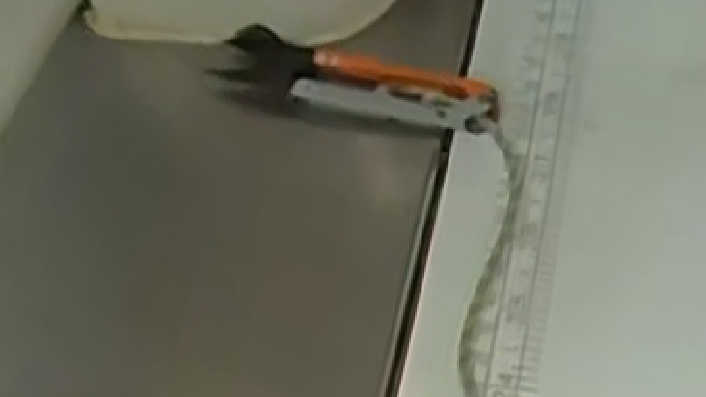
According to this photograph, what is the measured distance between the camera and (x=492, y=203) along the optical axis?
0.414m

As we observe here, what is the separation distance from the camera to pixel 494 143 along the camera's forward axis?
1.383ft

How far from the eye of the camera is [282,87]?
44.9cm

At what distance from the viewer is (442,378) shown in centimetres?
38.4

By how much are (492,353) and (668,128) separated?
0.100m

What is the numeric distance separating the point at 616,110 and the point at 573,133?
18 mm

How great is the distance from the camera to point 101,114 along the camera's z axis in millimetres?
509

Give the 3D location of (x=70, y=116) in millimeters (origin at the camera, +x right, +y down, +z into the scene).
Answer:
(-105, -31, 508)

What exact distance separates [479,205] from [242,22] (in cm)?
11.2

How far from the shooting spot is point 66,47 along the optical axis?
498 millimetres

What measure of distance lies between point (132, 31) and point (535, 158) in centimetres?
15.8

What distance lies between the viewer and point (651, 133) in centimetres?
42.5

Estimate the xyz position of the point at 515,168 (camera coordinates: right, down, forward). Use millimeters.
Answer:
(52, -9, 417)

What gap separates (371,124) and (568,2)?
0.082 m

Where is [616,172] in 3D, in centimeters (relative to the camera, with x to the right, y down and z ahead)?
(8.5, -0.8, 41.8)

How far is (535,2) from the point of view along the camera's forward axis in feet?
1.485

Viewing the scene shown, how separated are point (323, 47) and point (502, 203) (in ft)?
0.295

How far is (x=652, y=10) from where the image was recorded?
440 millimetres
